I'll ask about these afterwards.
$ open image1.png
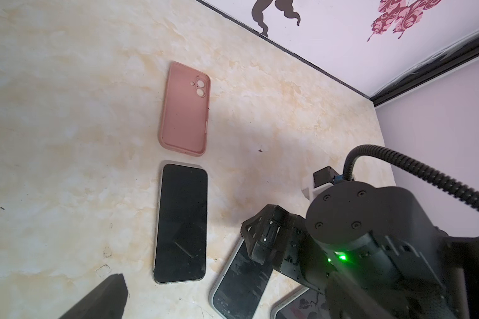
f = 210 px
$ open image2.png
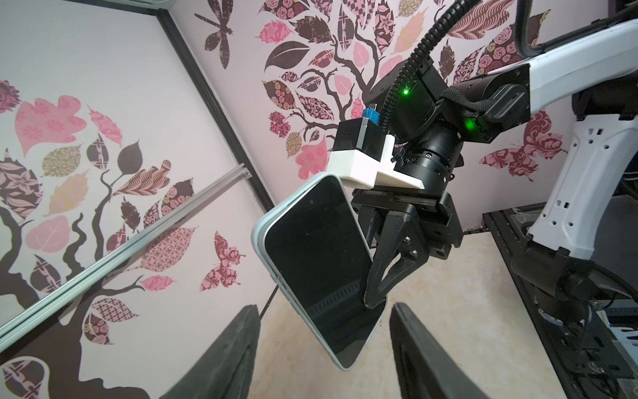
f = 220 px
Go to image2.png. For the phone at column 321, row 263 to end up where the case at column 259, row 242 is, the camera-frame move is 4 cm left, 2 cm up and 3 cm back.
